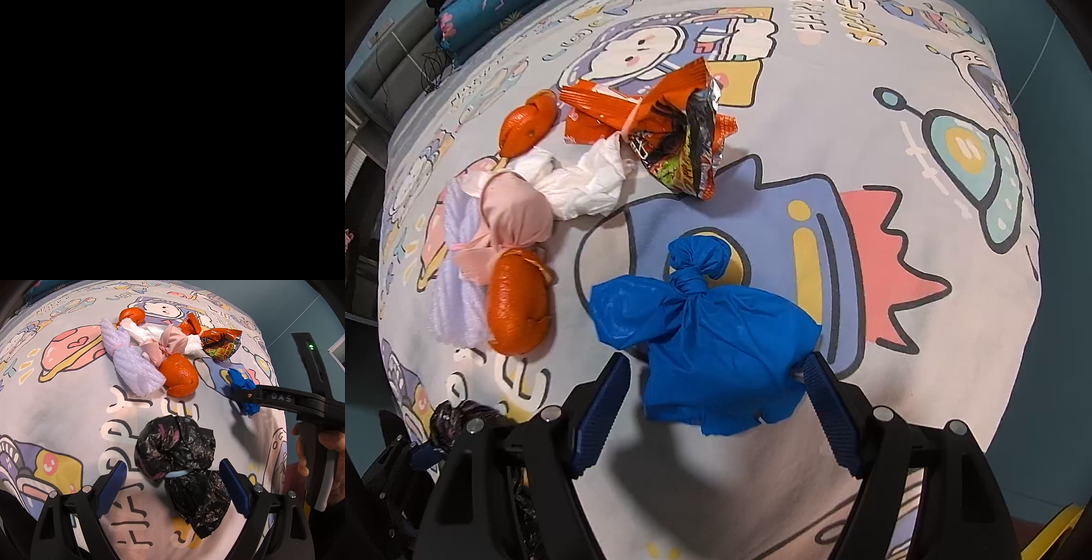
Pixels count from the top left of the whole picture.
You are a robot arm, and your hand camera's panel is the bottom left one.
Pixel (175, 360) and the cartoon bedsheet at (64, 413) sit about 149 millimeters from each other.
In the real scene, pixel (180, 377) and the knotted black plastic bag at (178, 463) are separated by 98 millimeters, point to point.
In the real scene, the pink bag at (168, 344) and pixel (79, 444) are separated by 161 millimeters, point to point.
The depth of pixel (79, 444) is 107 millimeters.
Measured in 3D, the distance from pixel (64, 449) to pixel (97, 456) is 40 millimeters.
In this image, the depth of the cartoon bedsheet at (64, 413) is roughly 113 millimeters.
